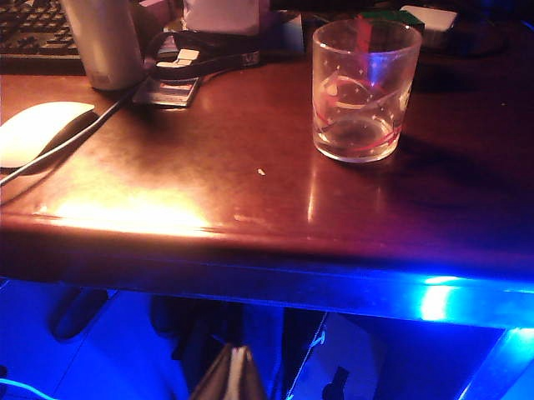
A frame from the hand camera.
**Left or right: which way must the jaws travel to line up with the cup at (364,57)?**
Right.

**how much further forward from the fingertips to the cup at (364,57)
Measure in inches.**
8.2 in.

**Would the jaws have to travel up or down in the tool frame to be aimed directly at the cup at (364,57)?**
Up.

